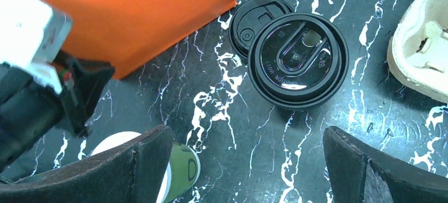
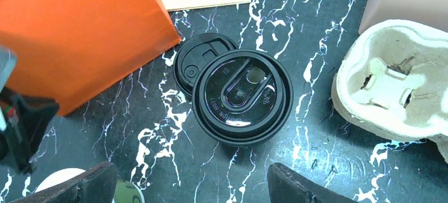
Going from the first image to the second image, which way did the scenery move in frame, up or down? down
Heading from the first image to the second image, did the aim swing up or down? up
